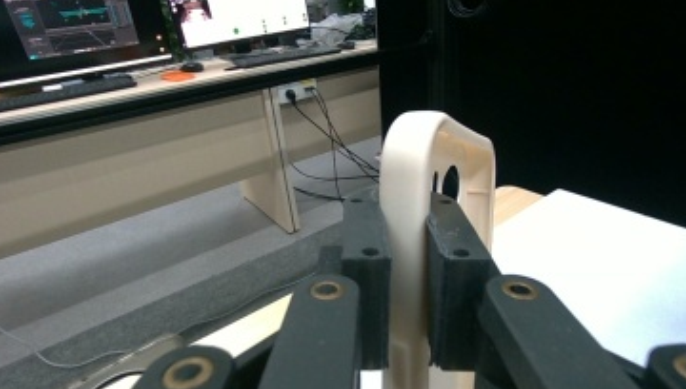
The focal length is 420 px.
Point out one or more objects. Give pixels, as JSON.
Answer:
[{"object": "case", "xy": [427, 187]}]

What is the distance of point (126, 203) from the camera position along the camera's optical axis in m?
1.544

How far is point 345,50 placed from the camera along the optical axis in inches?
70.70

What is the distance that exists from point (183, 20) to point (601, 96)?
1572 mm

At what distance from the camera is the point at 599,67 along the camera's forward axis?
40.33 inches

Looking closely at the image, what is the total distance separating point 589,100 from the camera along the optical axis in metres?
1.068

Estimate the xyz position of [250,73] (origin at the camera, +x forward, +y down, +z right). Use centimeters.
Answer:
(112.6, -32.5, -24.7)

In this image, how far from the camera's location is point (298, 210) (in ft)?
7.036

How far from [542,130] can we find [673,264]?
0.842 m

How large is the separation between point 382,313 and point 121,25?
1.927 m

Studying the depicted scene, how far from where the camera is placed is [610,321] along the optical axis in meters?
0.396

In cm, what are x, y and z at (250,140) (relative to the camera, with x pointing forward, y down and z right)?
(169.6, -21.9, -37.1)

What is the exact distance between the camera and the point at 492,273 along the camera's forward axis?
76 mm

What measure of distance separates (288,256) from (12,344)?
102.4 cm

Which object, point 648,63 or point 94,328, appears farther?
point 94,328

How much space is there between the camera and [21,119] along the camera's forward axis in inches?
35.67

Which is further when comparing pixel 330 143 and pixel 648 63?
pixel 330 143

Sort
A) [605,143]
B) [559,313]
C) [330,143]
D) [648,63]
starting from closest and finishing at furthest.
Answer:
1. [559,313]
2. [648,63]
3. [605,143]
4. [330,143]
